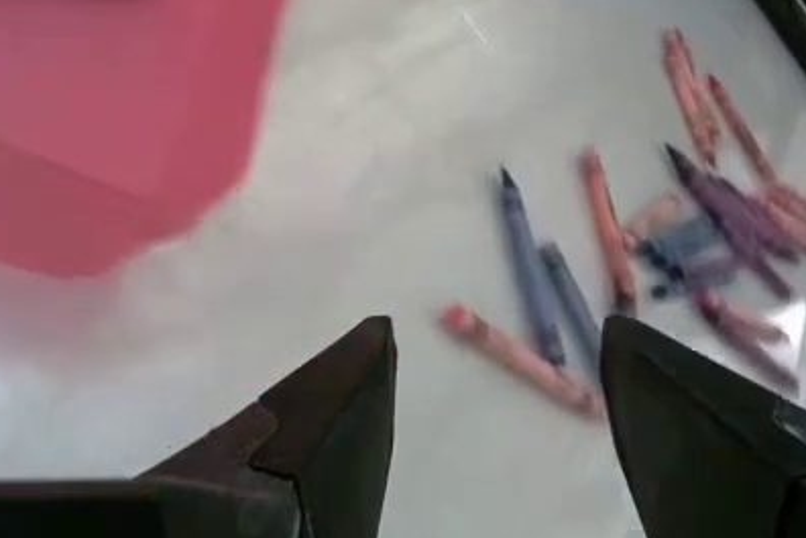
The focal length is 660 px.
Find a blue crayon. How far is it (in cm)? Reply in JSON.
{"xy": [538, 290], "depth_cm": 29.0}
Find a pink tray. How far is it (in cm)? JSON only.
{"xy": [21, 109], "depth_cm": 18.6}
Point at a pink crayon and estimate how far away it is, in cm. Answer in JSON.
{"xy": [469, 329], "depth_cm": 25.7}
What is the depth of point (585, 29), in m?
0.434
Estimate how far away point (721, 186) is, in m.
0.457
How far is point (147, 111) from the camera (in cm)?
21.0
